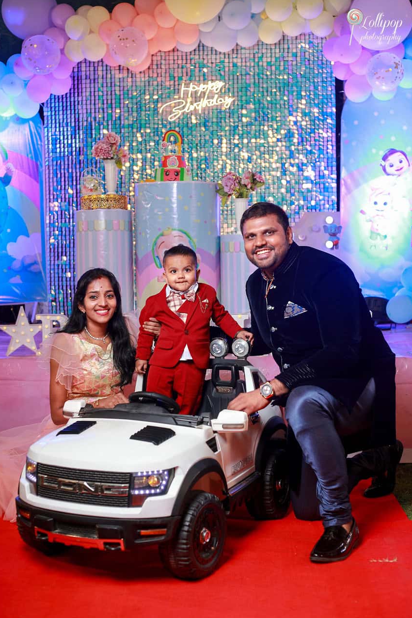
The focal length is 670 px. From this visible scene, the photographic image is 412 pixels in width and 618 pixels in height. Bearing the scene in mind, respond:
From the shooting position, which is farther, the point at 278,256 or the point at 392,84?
the point at 392,84

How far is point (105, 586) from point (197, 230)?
3.55 meters

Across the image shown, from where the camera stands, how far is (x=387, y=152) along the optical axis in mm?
8295

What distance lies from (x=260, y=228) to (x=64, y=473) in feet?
4.33

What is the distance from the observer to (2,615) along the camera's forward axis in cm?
216

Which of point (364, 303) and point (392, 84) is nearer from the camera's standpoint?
point (364, 303)

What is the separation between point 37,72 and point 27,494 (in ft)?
21.1

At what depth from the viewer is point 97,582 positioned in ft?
7.84

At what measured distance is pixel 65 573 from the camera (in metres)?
2.47

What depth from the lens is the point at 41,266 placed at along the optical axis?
8747 millimetres

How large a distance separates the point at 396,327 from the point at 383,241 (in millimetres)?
1096

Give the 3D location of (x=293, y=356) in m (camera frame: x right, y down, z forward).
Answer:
(0.39, 0.21, 2.96)

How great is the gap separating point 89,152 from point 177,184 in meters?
3.77

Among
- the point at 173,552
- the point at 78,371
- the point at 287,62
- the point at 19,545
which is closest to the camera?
the point at 173,552

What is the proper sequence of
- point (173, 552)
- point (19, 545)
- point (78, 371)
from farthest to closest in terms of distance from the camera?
1. point (78, 371)
2. point (19, 545)
3. point (173, 552)

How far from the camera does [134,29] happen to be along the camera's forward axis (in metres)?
7.53

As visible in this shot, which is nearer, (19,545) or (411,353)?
(19,545)

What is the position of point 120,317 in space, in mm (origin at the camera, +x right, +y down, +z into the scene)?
(-434, 44, 3413)

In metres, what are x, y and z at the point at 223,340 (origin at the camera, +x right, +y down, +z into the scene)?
(0.08, 0.15, 3.17)

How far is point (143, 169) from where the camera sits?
8821 mm

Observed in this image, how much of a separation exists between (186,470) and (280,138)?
700cm

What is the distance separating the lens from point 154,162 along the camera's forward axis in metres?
8.80

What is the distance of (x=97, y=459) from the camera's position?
7.49 ft
